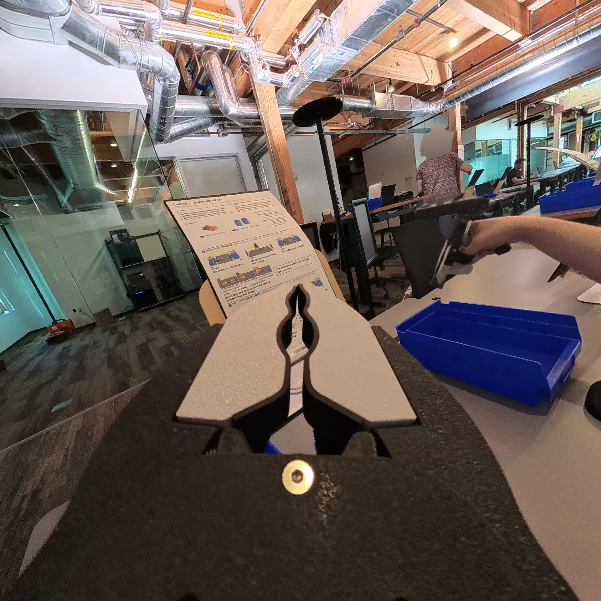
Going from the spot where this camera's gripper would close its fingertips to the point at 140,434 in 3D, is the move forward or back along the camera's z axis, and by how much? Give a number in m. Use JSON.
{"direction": "back", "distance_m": 0.085}

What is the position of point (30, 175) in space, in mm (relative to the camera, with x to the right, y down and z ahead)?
(-4390, -2039, 4100)

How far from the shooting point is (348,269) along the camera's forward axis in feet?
7.732

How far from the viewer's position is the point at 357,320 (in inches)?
3.91

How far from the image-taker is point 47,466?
1.686 metres

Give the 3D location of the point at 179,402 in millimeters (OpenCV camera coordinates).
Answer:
(-32, 27, 67)

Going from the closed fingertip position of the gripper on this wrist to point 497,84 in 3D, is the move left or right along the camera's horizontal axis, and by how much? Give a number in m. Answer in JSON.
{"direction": "right", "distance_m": 3.572}

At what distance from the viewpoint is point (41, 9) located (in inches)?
63.67

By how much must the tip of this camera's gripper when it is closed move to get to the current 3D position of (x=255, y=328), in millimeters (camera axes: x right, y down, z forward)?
(-16, 18, -51)

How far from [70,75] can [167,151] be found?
1592mm

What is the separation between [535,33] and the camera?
13.159 ft

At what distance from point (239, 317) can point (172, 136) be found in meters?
3.893

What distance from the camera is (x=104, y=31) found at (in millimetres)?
1857

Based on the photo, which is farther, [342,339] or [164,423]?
[342,339]

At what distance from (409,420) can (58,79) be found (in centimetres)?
311.3

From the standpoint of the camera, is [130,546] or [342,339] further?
[342,339]

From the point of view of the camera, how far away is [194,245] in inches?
20.70

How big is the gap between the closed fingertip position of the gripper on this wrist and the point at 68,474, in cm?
230.8

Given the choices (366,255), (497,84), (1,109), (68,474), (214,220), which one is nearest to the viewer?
(214,220)

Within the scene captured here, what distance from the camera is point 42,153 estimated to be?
11.756 ft

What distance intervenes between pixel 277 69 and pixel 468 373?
12.364 feet

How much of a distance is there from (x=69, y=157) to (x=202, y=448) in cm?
542.4

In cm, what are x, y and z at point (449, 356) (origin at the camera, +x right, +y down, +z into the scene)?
(32.5, 12.1, 55.1)

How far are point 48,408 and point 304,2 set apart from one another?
4.436 meters

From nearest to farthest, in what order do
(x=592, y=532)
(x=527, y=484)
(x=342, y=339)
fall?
(x=342, y=339) → (x=592, y=532) → (x=527, y=484)

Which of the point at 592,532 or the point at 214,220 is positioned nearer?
the point at 592,532

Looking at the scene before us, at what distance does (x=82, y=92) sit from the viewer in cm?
198.9
